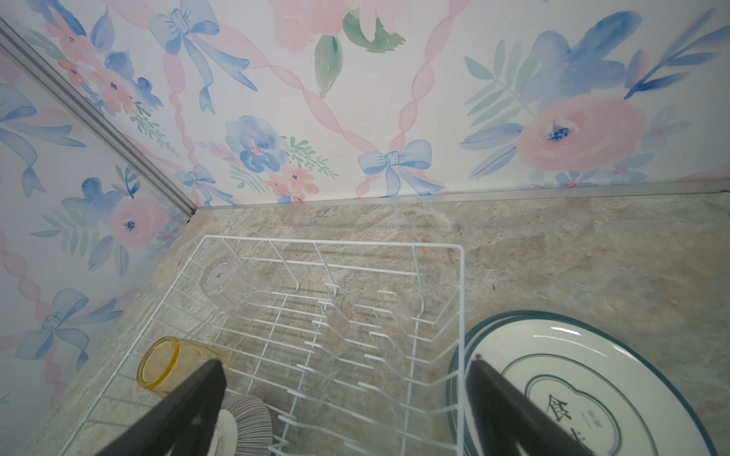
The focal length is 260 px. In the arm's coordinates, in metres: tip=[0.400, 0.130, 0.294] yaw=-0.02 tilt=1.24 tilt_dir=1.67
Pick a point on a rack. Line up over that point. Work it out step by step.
Rack: at (343, 353)
Where the gripper would land: (424, 447)
Offset right in the image ≈ -0.096 m
Offset up in the image ≈ 0.106 m
Image right, in the arm's axes = (cos(yaw), sin(yaw)) = (cos(-0.02), sin(-0.02)) = (1.000, -0.020)
Image up, in the arm's axes = (-sin(yaw), cos(yaw)) = (0.020, 1.000)
Move = offset right · image right + offset up · image up = -0.096 · (1.000, -0.020) + 0.106 · (0.020, 1.000) = (-0.094, 0.108) m
Target = tip + move = (0.400, 0.130) + (-0.094, 0.108) = (0.306, 0.238) m
Length of the move = √((-0.094)² + 0.108²) = 0.143 m
Lined up to begin with (within 0.02 m)? 0.143 ≥ 0.02, so no
